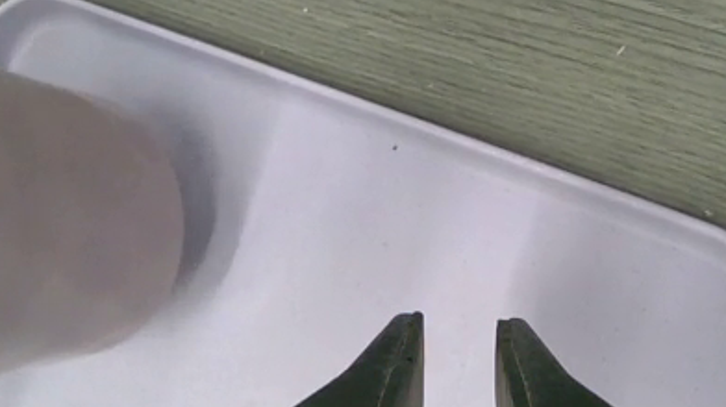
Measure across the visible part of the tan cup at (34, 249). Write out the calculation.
Real size ~ 7.5 cm
Edges: (34, 82), (34, 359)
Size in the image = 359 - 82 = 277 px
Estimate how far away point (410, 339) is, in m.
0.131
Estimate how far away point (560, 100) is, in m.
0.216
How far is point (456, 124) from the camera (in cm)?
22.6
